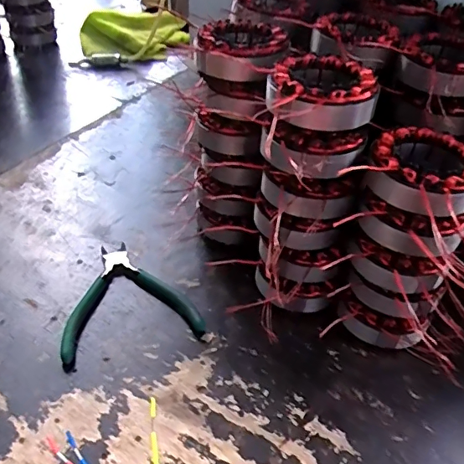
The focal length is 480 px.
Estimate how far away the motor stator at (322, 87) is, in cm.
39.9
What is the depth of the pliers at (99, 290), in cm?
48.5
